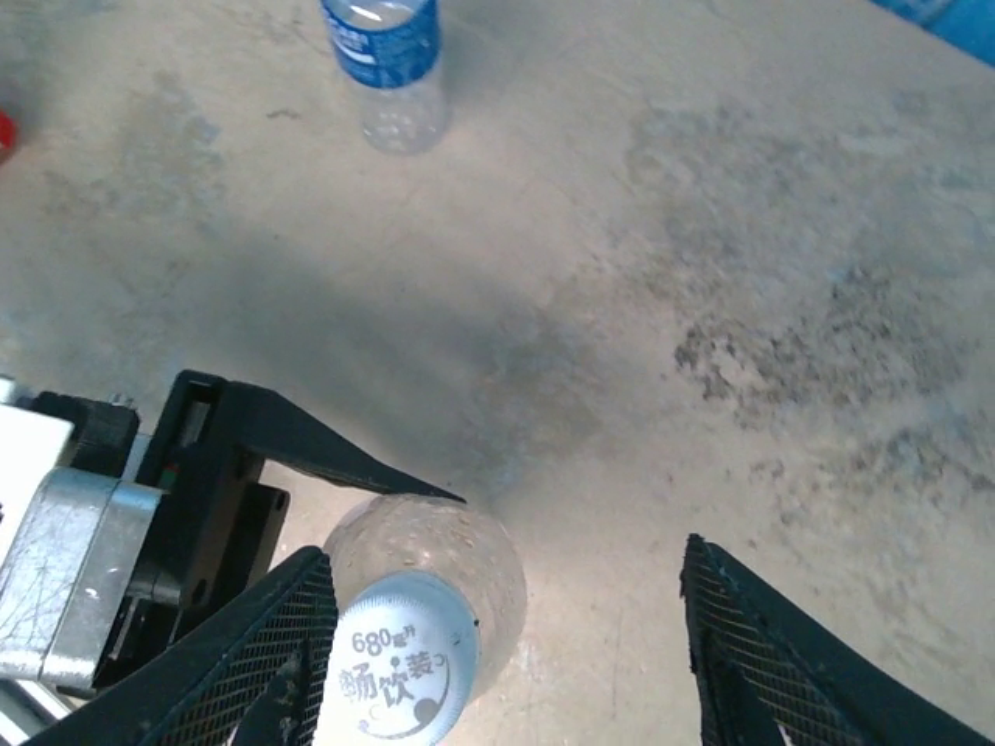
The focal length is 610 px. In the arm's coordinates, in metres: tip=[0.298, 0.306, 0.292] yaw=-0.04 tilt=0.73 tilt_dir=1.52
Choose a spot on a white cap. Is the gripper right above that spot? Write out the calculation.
White cap: at (398, 661)
Going straight down, the gripper lands at: (505, 539)
Offset right in the picture ≈ -0.023 m
Offset up in the picture ≈ -0.020 m
Picture right, in the arm's axes = (cos(yaw), sin(yaw)) = (cos(-0.04), sin(-0.04)) = (0.999, -0.040)
Picture up, in the arm's axes = (-sin(yaw), cos(yaw)) = (0.040, 0.999)
Move = offset right · picture right + offset up · picture up = -0.023 · (0.999, -0.040) + (-0.020) · (0.040, 0.999) = (-0.024, -0.019) m
Target = tip + move = (0.298, 0.306) + (-0.024, -0.019) = (0.274, 0.287) m
Distance to move = √((-0.024)² + (-0.019)²) = 0.031 m
Lined up (within 0.02 m)? 0.031 ≥ 0.02, so no
